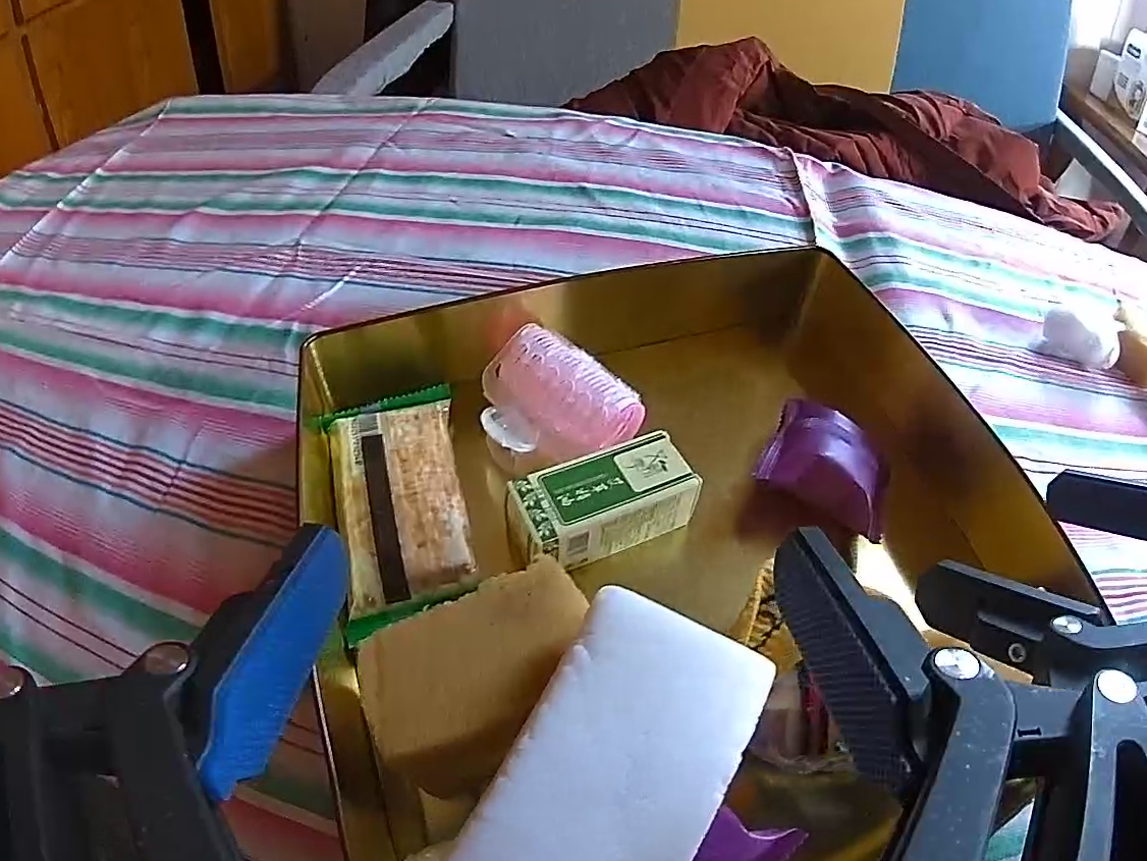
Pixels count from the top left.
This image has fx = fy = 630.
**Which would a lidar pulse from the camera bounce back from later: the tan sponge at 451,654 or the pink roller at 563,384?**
the pink roller

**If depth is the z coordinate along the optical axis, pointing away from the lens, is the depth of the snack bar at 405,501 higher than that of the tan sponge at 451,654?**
yes

